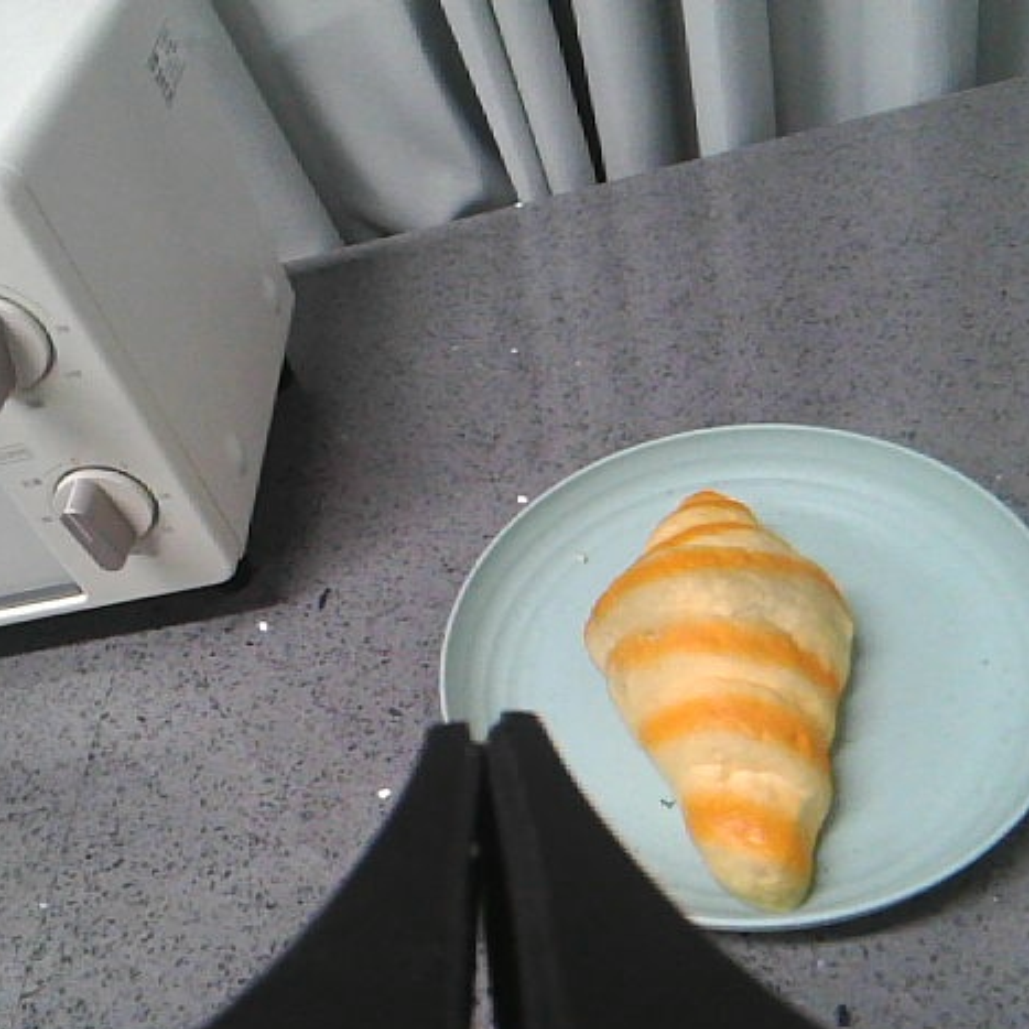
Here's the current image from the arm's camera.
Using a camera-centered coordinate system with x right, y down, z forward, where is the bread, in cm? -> (6.9, 4.0, 32.5)
